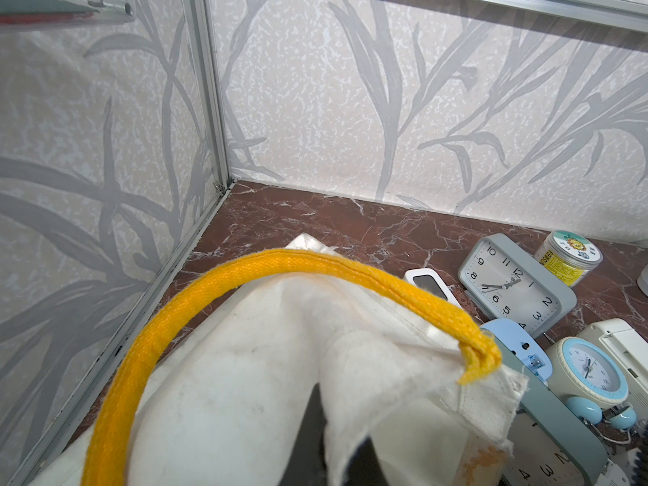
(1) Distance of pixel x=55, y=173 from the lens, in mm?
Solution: 307
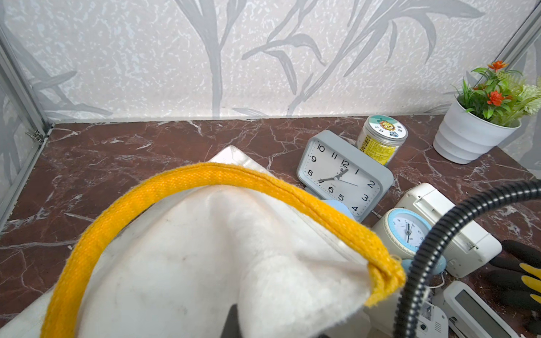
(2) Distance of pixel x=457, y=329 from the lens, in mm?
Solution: 355
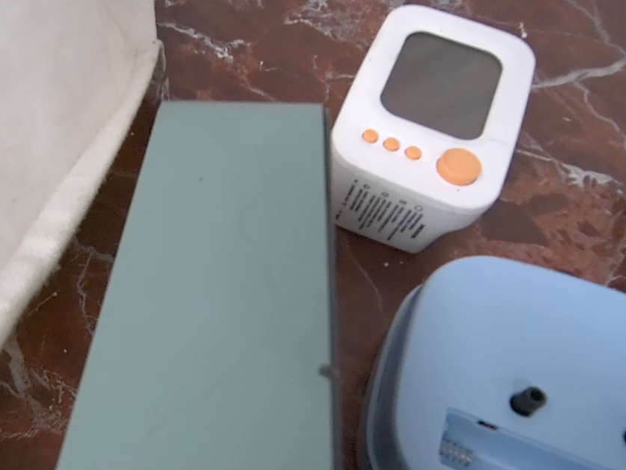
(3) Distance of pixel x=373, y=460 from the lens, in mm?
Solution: 171
